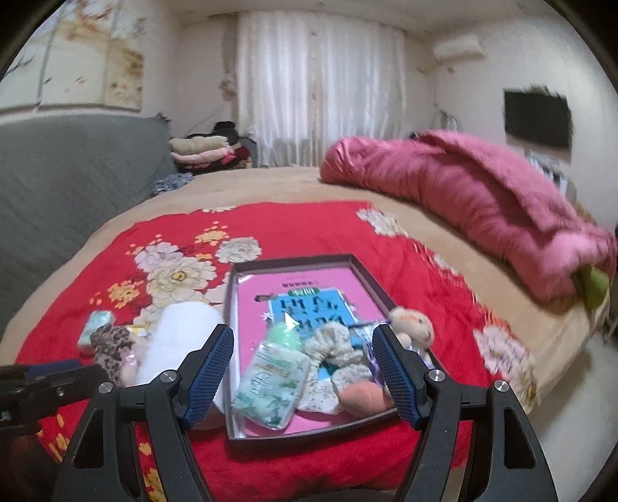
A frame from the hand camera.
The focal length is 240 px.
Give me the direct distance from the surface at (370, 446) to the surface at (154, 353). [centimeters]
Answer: 21.8 centimeters
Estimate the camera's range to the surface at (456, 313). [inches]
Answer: 12.6 inches
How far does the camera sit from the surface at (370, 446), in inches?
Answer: 6.5 inches
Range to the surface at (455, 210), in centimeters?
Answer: 62.8 centimeters
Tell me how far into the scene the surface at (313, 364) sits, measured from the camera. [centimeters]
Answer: 24.3 centimeters
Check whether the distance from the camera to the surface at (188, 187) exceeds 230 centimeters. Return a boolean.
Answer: false
